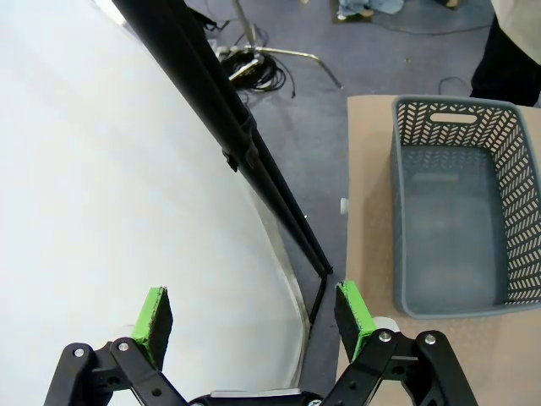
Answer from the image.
Prompt: How far off is the spot at pixel (203, 201) from whoever took this picture (cm)? Roughly is fine.
Response: 85 cm.

Prompt: Let me know the depth of the spot at pixel (499, 167). Use cm. Roughly is fine.
Response: 43 cm.

Prompt: The spot at pixel (374, 167) and the spot at pixel (107, 246): which is further from the camera?
Response: The spot at pixel (374, 167).

Prompt: Along the viewing direction, how far away is the spot at pixel (481, 213) (cm)? Roughly is fine.
Response: 43 cm.

Prompt: depth check: the spot at pixel (166, 29) vs the spot at pixel (286, 121), which is farther
Response: The spot at pixel (286, 121).

Prompt: In the actual world, the spot at pixel (166, 29) is how far from the spot at pixel (481, 213) (cm)? Roughly is fine.
Response: 51 cm.

